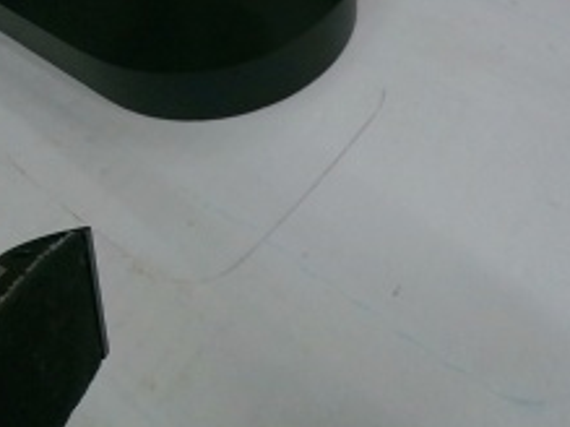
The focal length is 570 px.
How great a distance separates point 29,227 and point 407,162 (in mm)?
161

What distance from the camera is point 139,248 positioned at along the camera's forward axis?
23.0cm

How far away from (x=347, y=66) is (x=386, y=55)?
0.79 inches

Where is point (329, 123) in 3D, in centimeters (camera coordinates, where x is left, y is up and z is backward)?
(-2.0, 4.0, -25.5)

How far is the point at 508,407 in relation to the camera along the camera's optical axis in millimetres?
183

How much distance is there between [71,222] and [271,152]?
0.293 feet

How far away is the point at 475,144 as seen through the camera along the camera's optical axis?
24.1 cm

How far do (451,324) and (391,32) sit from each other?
0.155 m

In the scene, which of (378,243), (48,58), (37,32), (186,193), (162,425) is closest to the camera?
(162,425)

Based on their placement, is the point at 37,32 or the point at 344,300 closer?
the point at 344,300

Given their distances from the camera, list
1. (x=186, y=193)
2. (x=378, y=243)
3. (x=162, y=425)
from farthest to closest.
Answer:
(x=186, y=193) → (x=378, y=243) → (x=162, y=425)

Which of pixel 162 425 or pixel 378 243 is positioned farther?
pixel 378 243

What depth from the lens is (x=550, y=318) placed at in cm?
19.8

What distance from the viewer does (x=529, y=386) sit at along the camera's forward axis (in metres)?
0.186

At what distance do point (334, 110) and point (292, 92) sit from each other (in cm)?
2.2

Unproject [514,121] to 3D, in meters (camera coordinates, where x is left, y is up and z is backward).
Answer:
(-0.101, 0.041, -0.246)

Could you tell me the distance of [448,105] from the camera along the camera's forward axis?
0.835 ft

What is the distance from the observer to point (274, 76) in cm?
25.0

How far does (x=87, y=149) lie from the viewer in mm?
261

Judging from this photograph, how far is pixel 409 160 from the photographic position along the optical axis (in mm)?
241

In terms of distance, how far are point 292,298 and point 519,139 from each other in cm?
12.1

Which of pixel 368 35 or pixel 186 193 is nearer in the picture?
pixel 186 193

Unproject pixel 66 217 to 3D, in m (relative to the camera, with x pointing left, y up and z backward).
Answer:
(0.092, -0.002, -0.242)
